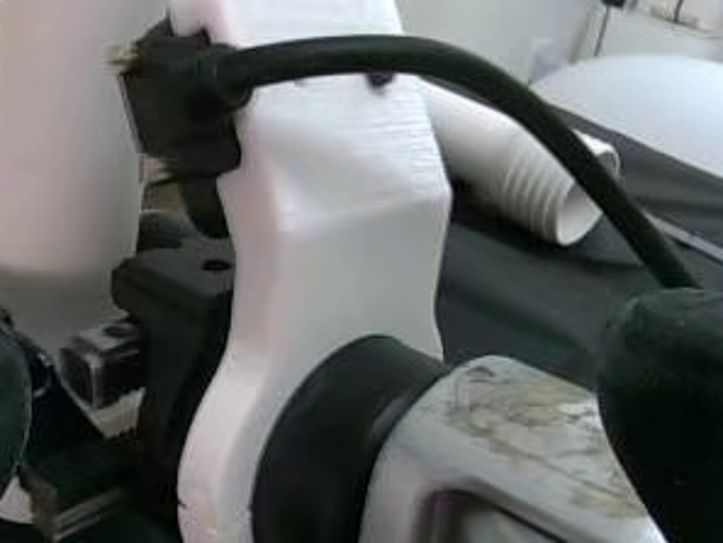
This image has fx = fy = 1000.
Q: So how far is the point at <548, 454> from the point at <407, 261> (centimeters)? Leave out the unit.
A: 4.3
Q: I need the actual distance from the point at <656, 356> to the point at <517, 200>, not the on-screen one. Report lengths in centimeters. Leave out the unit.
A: 35.2
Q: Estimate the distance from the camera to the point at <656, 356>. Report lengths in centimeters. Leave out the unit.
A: 9.2
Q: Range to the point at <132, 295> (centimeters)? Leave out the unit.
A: 17.3
